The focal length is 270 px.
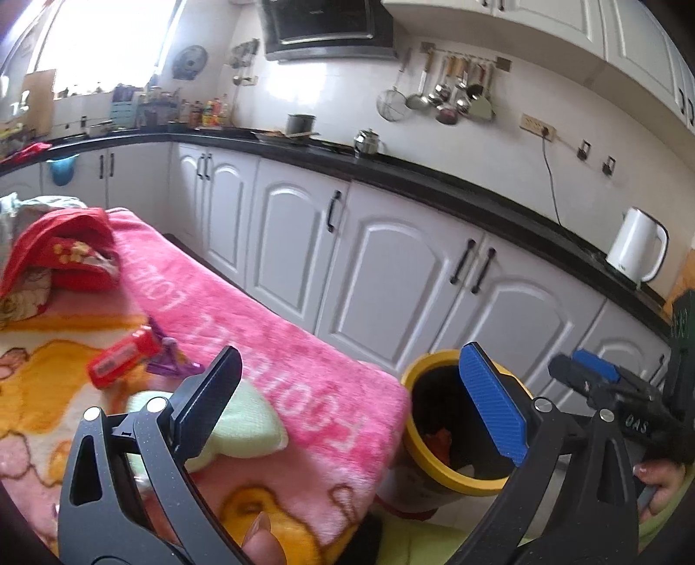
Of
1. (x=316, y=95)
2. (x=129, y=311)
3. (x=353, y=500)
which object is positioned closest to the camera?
(x=353, y=500)

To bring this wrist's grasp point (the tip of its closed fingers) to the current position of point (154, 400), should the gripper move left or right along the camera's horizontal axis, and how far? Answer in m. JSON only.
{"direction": "left", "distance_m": 0.062}

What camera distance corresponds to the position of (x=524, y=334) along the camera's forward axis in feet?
1.982

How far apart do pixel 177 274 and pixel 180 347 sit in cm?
16.4

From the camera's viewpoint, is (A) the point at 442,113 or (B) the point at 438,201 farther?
(A) the point at 442,113

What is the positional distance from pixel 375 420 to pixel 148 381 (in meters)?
0.244

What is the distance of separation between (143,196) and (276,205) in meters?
1.020

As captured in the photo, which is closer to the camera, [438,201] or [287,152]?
[438,201]

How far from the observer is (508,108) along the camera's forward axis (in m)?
0.843

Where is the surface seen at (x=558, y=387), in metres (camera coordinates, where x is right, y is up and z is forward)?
(0.644, -0.337, 0.572)

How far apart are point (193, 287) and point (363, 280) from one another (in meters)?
0.544

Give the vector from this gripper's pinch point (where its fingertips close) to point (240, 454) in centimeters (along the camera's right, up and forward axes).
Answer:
(-8.3, -10.4, 3.3)

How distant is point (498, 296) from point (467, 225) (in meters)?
0.202

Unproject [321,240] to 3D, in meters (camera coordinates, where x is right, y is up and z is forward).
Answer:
(-0.082, 0.117, 0.859)

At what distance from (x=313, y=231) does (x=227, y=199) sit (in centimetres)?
49.3

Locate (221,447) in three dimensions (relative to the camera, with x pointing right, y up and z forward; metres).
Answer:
(-0.097, -0.131, 0.158)

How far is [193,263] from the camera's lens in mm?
418

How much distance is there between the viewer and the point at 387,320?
2.700 ft

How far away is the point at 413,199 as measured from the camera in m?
0.665

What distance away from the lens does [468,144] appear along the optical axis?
1.006 metres

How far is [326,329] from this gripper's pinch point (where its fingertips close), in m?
0.858

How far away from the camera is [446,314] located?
716mm

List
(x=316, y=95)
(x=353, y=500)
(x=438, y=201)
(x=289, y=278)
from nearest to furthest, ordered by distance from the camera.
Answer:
(x=353, y=500), (x=438, y=201), (x=289, y=278), (x=316, y=95)

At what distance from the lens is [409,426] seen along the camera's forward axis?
0.298 meters

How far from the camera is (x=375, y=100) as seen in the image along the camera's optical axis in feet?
3.729

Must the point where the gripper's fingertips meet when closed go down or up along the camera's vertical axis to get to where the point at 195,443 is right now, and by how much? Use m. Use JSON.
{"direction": "down", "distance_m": 0.019}
